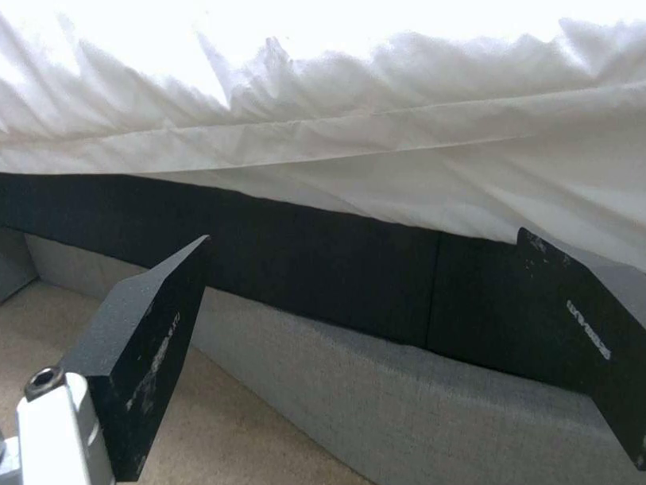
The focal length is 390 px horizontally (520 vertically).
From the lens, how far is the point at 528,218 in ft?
1.279

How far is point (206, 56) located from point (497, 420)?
451 millimetres

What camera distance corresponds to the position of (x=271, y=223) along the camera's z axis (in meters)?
0.512

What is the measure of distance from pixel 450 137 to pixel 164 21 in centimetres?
30.9

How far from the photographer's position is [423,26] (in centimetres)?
31.6

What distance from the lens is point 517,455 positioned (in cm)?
47.1

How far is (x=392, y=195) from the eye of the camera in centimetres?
42.6

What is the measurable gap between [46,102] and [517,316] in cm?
61.4

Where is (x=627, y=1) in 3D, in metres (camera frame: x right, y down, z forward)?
(0.221, -0.132, 0.274)

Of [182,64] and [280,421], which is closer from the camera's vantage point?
[182,64]

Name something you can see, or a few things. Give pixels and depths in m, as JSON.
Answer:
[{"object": "bed", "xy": [334, 248], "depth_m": 0.494}, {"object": "hanging white sheet", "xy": [349, 112], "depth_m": 0.362}]

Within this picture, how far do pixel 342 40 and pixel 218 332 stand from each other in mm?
459

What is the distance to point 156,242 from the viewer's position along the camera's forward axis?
23.36 inches

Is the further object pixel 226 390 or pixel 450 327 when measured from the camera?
pixel 226 390

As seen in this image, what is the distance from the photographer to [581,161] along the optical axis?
0.346 metres

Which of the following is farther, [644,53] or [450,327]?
[450,327]

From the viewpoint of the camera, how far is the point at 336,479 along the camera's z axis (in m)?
0.576

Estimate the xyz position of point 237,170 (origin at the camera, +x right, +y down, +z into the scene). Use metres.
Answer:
(-0.102, -0.065, 0.470)
